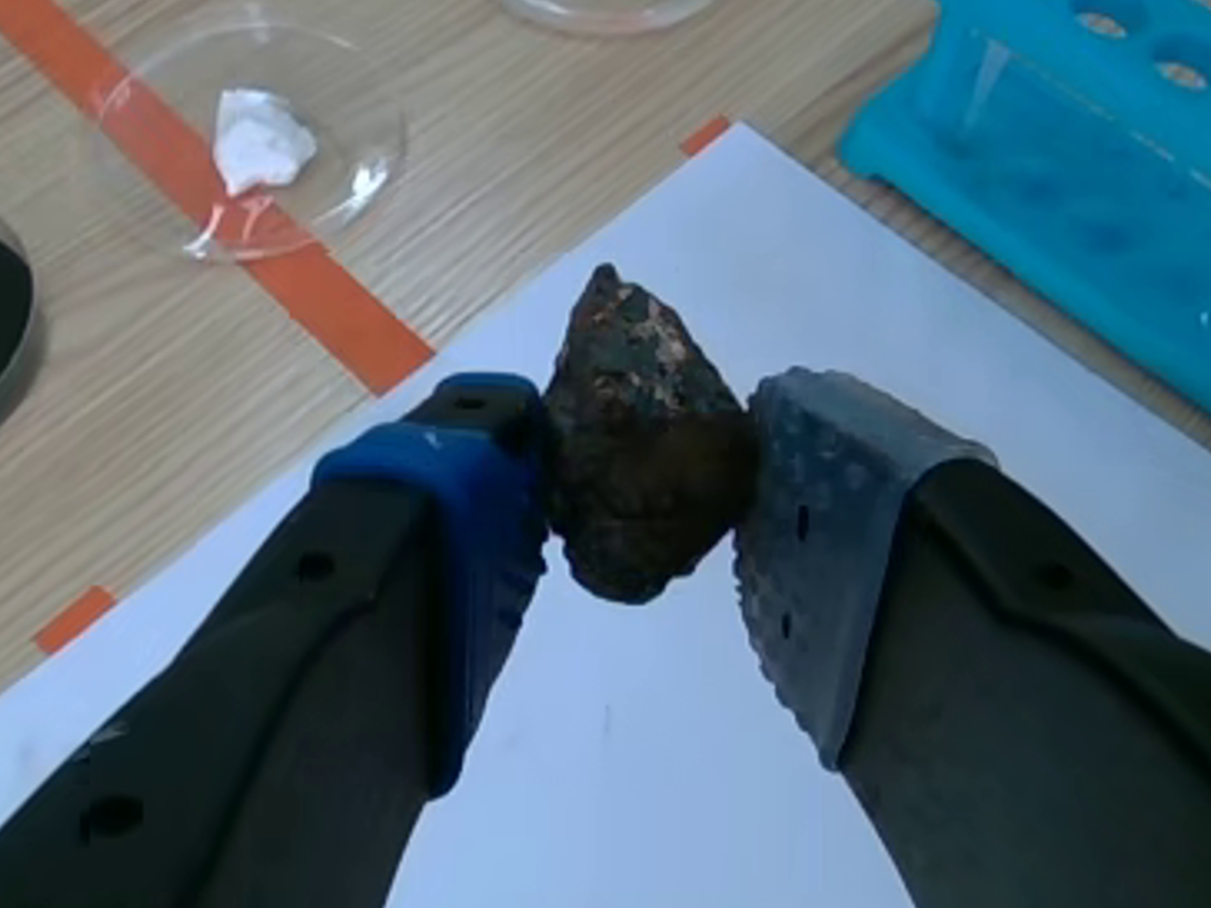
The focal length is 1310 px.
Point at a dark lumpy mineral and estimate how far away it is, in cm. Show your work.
Position in the image: (653, 477)
Edge pixels: (553, 435), (753, 435)
Span in pixels = 753 - 553 = 200 px
Physical span ≈ 2.1 cm
Distance = focal length * physical span / span in pixels = 1310 * 2.1 / 200 = 13.8 cm
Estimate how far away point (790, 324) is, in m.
0.345
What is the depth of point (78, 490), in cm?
32.2
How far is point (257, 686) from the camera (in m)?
0.089
